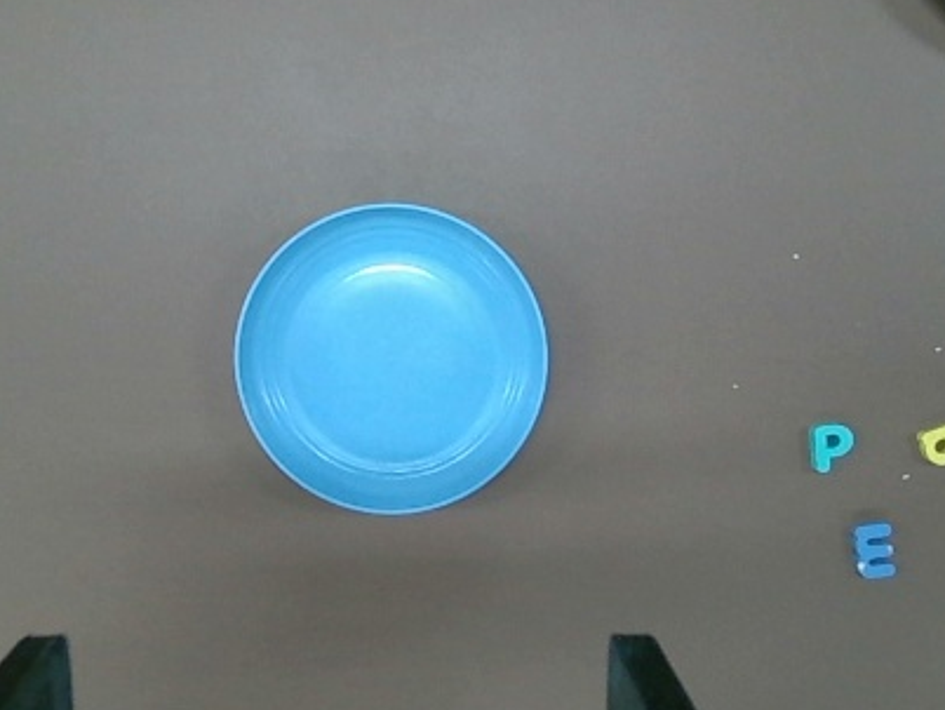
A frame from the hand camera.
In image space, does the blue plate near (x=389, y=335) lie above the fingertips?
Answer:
Yes.
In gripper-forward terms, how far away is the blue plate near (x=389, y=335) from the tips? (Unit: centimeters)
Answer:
43.0 cm.
